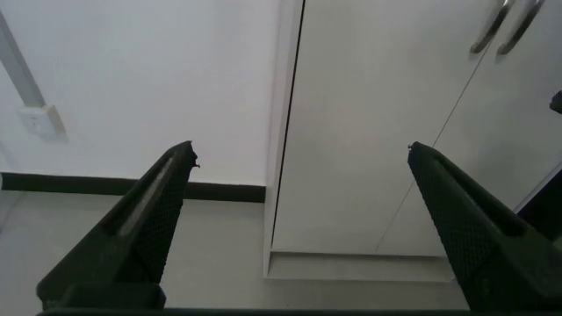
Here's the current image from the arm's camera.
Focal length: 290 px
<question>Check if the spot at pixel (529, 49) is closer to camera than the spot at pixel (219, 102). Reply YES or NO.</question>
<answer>YES</answer>
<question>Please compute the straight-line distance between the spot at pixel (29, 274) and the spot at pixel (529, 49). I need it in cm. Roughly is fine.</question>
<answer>Around 116 centimeters</answer>
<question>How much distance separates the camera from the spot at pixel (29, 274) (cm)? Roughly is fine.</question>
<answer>Around 73 centimeters</answer>
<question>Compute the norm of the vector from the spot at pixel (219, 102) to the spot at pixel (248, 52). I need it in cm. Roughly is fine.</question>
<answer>Around 15 centimeters</answer>
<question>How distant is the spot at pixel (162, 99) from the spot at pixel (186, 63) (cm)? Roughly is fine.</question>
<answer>Around 12 centimeters</answer>
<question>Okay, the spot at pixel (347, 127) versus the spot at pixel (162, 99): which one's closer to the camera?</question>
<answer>The spot at pixel (347, 127)</answer>
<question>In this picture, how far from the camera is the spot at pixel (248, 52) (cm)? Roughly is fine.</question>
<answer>Around 67 centimeters</answer>
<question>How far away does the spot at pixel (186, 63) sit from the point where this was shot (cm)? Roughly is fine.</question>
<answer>Around 68 centimeters</answer>
